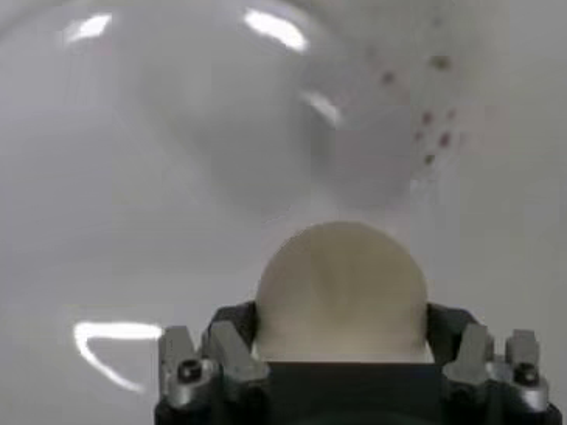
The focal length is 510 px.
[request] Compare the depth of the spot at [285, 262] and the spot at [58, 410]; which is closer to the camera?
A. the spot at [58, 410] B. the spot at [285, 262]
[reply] B
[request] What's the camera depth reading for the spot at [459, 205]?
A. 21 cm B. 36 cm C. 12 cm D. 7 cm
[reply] B
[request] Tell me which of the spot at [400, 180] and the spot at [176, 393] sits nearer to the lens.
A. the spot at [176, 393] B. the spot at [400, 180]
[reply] A
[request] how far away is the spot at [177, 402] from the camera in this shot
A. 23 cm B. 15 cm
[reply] B
